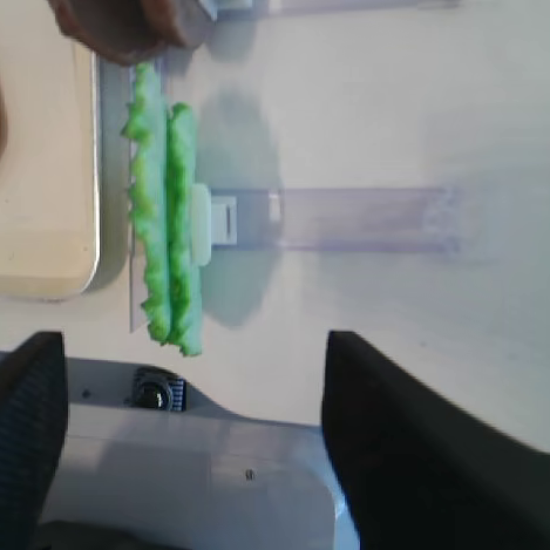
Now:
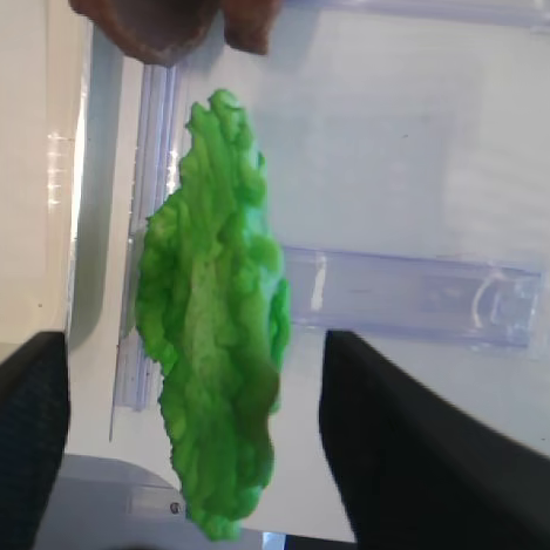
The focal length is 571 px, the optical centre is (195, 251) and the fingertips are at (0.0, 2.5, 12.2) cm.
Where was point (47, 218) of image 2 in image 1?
[81, 187]
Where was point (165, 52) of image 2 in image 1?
[131, 55]
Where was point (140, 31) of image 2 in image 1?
[106, 40]
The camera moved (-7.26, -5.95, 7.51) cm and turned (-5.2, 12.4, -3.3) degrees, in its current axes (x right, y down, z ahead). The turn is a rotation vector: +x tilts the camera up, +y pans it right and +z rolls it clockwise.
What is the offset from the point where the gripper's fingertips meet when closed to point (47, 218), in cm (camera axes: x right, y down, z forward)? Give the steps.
Match in image 1: (81, 187)
Lens distortion: small
Corrected for the turn = (81, 187) rotated by (5.2, -12.4, 3.3) degrees = (-53, 116)
Disparity in y = 116 − 218 = -102 px
Pixels from centre = 116 − 251 = -135 px
Depth = (focal length × move down − pixels from centre × move ahead) / disparity = (571 × (-5.95) − (-135) × 7.51) / (-102) = (-3397.45 − (-1013.85)) / (-102) = -2383.6 / (-102) = 23.4 cm
Right of the camera = (x − centre x) × depth / focal length = (47 − 195) × 23.4 / 571 = -6.1 cm
Down from the camera = (y − centre y) × depth / focal length = (218 − 251) × 23.4 / 571 = -1.4 cm
Offset = (right, down, depth) − fingertips = (-6.1, -1.4, 23.4) − (0.0, 2.5, 12.2) = (-6.1, -3.9, 11.2) cm
Would closing now pinch that exact spot? no
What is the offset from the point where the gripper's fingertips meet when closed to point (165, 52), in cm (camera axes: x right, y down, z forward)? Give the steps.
Match in image 1: (131, 55)
Lens distortion: small
Corrected for the turn = (131, 55) rotated by (5.2, -12.4, 3.3) degrees = (10, -24)
Disparity in x = 10 − 165 = -155 px
Pixels from centre = 10 − 195 = -185 px
Depth = (focal length × move right − pixels from centre × move ahead) / disparity = (571 × (-7.26) − (-185) × 7.51) / (-155) = (-4145.46 − (-1389.35)) / (-155) = -2756.11 / (-155) = 17.8 cm
Right of the camera = (x − centre x) × depth / focal length = (165 − 195) × 17.8 / 571 = -0.9 cm
Down from the camera = (y − centre y) × depth / focal length = (52 − 251) × 17.8 / 571 = -6.2 cm
Offset = (right, down, depth) − fingertips = (-0.9, -6.2, 17.8) − (0.0, 2.5, 12.2) = (-0.9, -8.7, 5.6) cm
Would closing now pinch that exact spot? no
